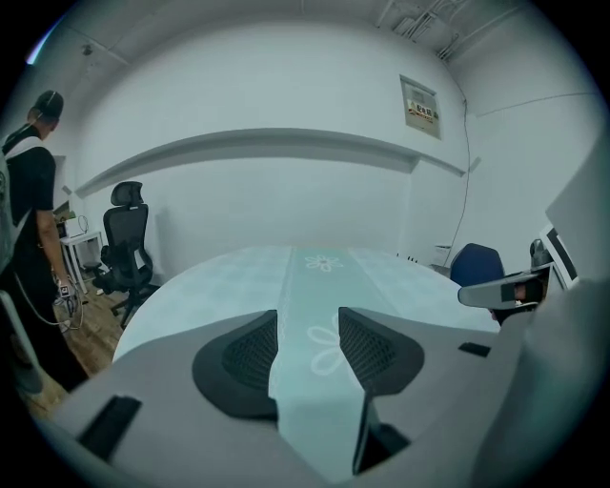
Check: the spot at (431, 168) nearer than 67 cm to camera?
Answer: no
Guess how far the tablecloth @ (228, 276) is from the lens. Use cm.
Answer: 40.9
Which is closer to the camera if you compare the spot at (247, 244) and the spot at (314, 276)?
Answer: spot at (314, 276)
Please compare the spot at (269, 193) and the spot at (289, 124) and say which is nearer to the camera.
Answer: spot at (289, 124)
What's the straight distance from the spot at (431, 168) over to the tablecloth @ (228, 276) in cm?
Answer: 157.5
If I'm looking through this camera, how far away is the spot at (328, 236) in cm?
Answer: 112.7
